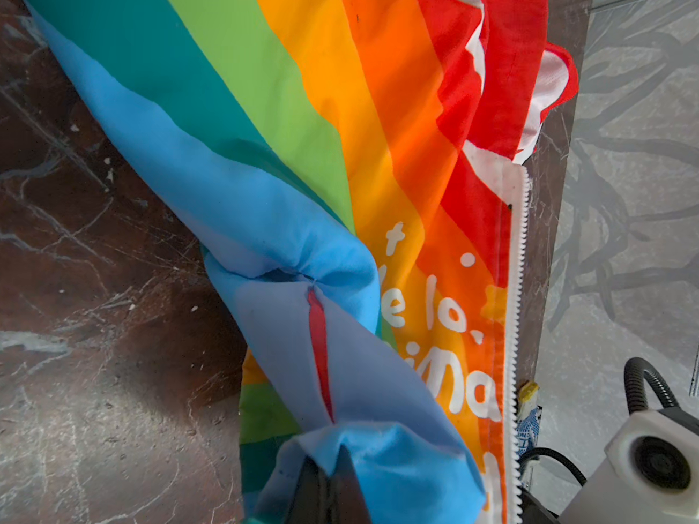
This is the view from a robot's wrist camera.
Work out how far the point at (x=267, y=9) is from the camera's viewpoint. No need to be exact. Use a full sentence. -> Seen from the camera, the point at (x=267, y=9) lies at a depth of 16 centimeters.
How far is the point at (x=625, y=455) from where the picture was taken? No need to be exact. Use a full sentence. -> The picture puts the point at (x=625, y=455) at a depth of 18 centimeters.
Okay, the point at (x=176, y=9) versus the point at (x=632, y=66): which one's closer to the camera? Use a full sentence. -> Between the point at (x=632, y=66) and the point at (x=176, y=9), the nearer to the camera turns out to be the point at (x=176, y=9).
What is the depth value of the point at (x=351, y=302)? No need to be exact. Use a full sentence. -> The distance from the camera to the point at (x=351, y=302) is 18 centimeters.
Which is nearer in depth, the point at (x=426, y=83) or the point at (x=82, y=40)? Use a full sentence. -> Comparing the point at (x=426, y=83) with the point at (x=82, y=40), the nearer to the camera is the point at (x=82, y=40).
